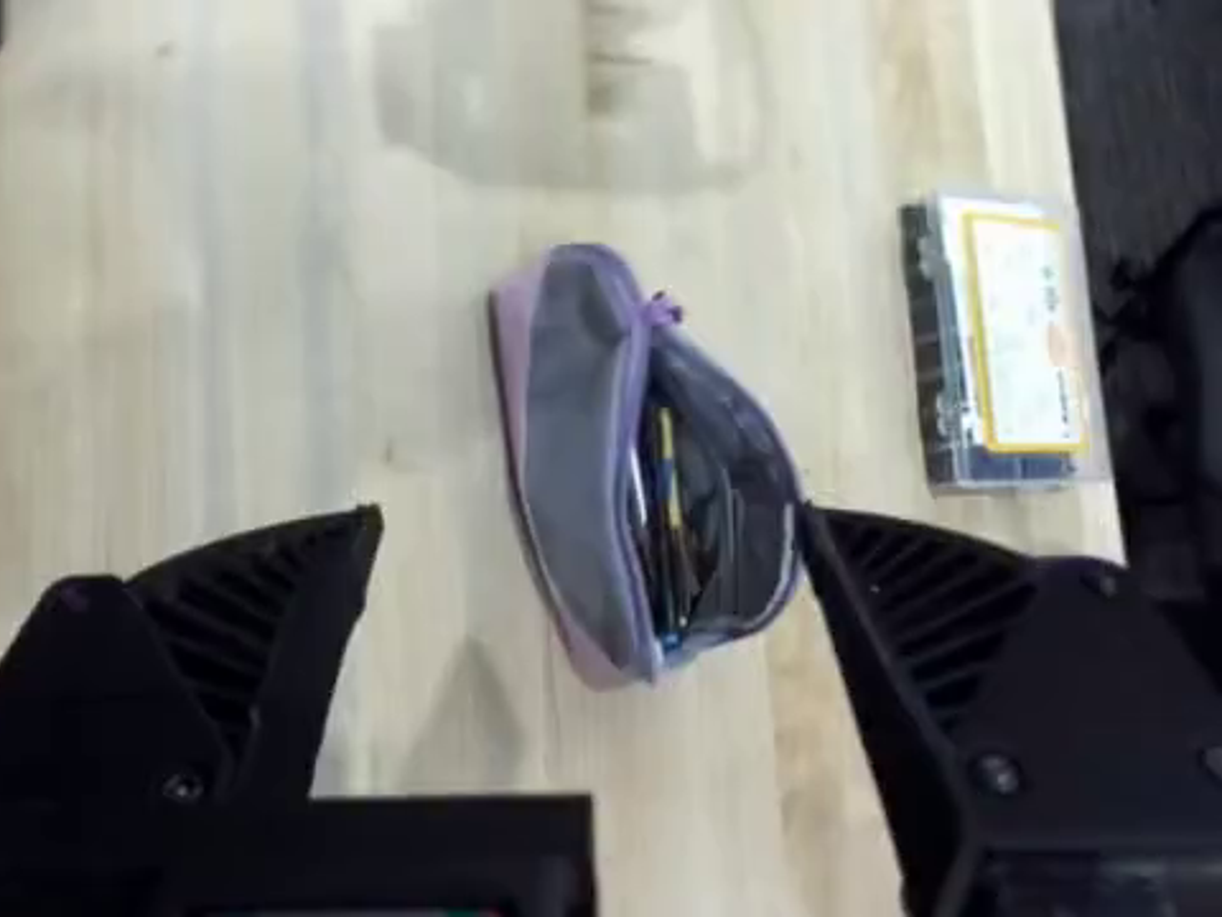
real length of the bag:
21.4 cm
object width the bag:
13.0 cm
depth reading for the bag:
46.9 cm
